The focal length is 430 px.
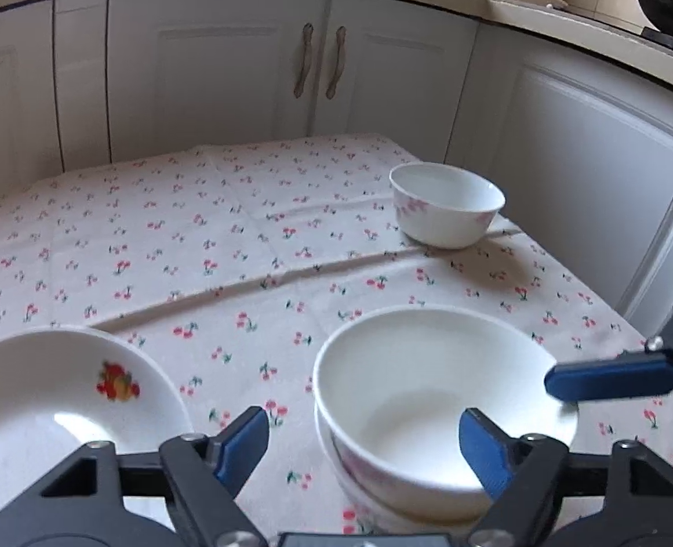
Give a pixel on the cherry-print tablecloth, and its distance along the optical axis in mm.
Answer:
(208,249), 356 mm

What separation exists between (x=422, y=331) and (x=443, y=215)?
17.4 centimetres

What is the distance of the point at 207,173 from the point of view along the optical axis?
476 millimetres

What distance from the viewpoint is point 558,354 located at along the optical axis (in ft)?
0.962

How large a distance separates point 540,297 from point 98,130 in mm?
687

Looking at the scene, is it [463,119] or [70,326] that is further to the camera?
[463,119]

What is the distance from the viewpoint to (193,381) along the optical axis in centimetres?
24.6

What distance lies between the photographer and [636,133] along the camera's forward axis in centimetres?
59.4

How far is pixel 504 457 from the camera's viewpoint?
9.6 cm

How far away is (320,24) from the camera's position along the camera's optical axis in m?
0.695

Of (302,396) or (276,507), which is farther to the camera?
(302,396)

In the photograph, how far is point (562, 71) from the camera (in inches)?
27.24

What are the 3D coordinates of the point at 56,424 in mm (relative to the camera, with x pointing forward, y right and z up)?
(197, -162, -81)

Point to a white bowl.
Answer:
(428, 405)

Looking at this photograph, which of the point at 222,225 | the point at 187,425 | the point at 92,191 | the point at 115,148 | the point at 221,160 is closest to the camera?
the point at 187,425

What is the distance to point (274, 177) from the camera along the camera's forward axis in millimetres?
485

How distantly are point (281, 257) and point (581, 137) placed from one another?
2.163 feet

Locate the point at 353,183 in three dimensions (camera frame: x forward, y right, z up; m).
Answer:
(0.493, 0.019, 0.104)

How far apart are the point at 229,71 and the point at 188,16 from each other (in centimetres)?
12.9
